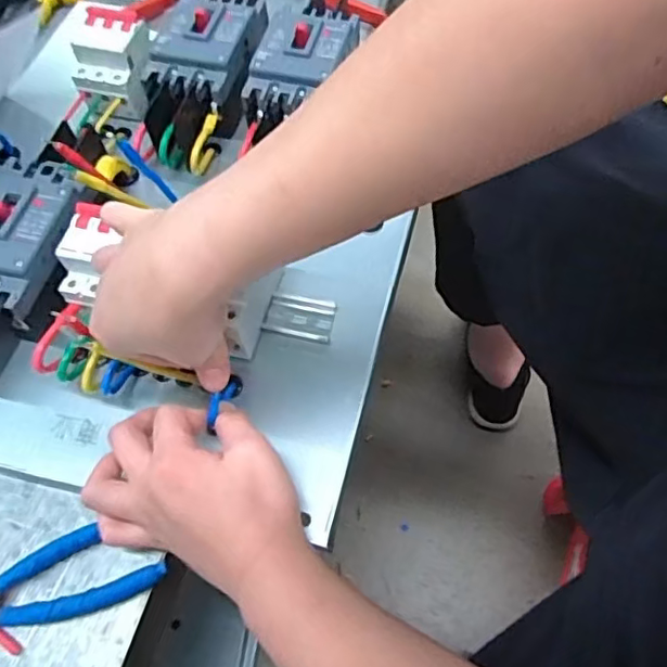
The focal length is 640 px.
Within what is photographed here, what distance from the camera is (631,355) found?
0.43 meters

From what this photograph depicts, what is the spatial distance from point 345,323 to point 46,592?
0.28 metres

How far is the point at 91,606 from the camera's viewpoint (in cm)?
41.9

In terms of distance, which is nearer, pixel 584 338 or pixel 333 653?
pixel 333 653

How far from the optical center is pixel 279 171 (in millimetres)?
280

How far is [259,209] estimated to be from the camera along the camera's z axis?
0.29 meters

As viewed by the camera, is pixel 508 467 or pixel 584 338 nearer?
pixel 584 338

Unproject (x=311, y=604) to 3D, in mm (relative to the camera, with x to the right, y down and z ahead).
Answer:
(-10, 137, 322)

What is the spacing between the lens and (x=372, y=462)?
35.03 inches

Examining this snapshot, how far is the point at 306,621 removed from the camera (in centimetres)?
31.4

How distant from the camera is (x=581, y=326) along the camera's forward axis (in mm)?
462

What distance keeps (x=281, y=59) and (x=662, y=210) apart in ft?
1.12

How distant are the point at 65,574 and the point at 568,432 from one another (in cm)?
38.4

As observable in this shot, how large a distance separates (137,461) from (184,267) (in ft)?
0.55

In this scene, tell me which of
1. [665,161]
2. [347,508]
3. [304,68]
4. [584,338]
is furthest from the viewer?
[347,508]

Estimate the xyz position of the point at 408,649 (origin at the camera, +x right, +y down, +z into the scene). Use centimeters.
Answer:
(3.6, 14.8, 29.5)

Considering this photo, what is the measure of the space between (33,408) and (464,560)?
22.21 inches

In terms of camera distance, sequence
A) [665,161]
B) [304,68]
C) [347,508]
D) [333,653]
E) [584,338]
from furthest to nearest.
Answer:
[347,508] → [304,68] → [584,338] → [665,161] → [333,653]

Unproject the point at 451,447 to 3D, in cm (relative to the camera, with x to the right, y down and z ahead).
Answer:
(17.1, 16.3, 89.7)

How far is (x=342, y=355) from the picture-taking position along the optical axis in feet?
1.60

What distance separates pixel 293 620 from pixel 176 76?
1.544 ft

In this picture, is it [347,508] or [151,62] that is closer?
[151,62]

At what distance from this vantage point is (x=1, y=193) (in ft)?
1.67
